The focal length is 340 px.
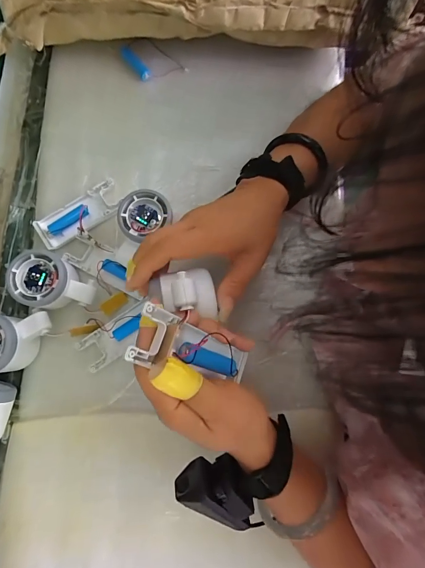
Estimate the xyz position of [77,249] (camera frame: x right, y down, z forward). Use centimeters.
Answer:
(-16.0, -4.1, 39.7)

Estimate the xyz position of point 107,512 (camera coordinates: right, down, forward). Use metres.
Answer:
(-0.108, 0.235, 0.345)

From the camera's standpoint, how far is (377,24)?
361 mm

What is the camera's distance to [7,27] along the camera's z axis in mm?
347

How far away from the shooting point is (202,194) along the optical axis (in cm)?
41.7

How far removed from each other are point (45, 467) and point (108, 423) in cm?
7.5

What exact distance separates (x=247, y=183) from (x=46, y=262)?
22.0cm

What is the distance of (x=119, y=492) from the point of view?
1.149 ft

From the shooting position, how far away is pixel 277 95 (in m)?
0.447

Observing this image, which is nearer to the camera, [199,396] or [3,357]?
[199,396]

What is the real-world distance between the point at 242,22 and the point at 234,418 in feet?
1.273

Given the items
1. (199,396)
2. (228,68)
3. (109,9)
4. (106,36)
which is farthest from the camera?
(228,68)

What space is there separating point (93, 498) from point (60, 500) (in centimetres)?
3.3

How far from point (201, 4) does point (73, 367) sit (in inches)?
15.73

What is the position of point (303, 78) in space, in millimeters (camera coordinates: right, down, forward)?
(118, -265, 434)

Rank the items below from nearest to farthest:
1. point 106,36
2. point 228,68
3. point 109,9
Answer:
point 109,9 < point 106,36 < point 228,68

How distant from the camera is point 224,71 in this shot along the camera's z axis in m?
0.436

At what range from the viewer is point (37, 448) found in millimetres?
354

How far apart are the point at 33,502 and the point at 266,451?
0.263 meters

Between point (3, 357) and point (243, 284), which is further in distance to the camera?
point (3, 357)

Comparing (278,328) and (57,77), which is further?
(57,77)

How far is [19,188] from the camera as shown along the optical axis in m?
0.409

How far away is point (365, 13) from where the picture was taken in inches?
13.85
